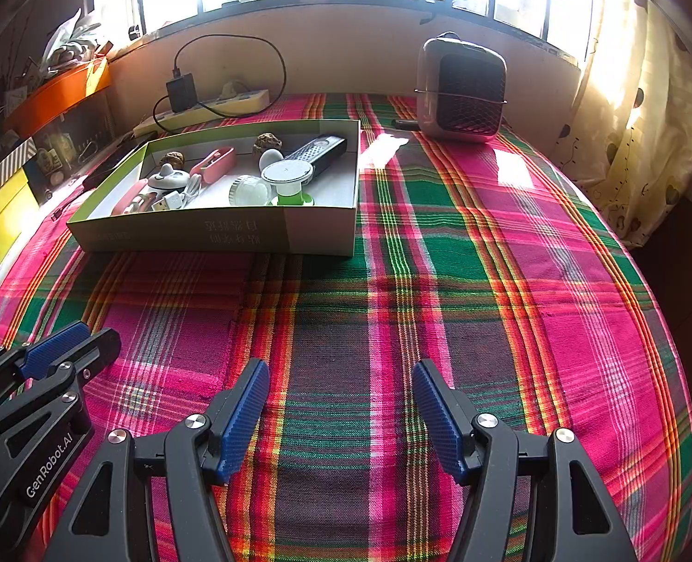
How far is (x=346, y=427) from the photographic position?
10.7cm

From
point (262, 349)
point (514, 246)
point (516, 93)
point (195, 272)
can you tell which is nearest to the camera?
point (262, 349)

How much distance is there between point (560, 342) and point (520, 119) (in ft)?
1.94

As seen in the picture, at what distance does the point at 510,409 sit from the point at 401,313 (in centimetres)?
7.5

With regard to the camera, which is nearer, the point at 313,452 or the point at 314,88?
the point at 313,452

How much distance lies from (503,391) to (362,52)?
563 mm

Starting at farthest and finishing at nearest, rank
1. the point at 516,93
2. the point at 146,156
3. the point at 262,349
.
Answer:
the point at 516,93, the point at 146,156, the point at 262,349

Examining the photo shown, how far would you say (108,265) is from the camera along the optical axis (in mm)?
165

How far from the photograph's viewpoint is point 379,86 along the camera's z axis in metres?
0.46

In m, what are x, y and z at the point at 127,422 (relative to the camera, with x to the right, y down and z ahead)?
(-0.109, 0.069, 0.097)

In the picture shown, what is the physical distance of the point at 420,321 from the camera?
14.2 cm

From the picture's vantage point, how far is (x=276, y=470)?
93mm

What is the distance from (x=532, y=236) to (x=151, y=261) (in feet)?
0.95

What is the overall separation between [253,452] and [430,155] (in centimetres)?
29.7

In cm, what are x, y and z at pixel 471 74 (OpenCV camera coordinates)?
(14.3, -23.6, 23.7)

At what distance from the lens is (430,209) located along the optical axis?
206 millimetres

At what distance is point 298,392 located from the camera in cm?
11.7

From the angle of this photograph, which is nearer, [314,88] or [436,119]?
[436,119]

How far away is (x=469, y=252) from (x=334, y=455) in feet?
0.48

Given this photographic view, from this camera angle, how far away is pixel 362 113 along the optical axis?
14.57 inches

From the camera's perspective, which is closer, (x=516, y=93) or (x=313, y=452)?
(x=313, y=452)

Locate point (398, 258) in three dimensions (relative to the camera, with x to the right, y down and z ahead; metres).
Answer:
(0.032, -0.014, 0.169)

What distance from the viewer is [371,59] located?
0.41 m
